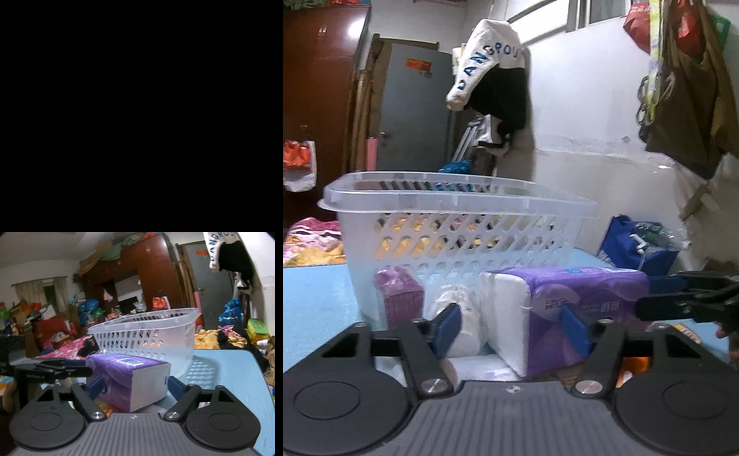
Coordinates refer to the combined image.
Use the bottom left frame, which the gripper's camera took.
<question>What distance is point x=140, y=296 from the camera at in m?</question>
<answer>3.19</answer>
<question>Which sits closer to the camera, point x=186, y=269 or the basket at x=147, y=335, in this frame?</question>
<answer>basket at x=147, y=335</answer>
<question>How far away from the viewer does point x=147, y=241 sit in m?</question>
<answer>2.00</answer>
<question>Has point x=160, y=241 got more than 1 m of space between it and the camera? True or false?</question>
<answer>true</answer>
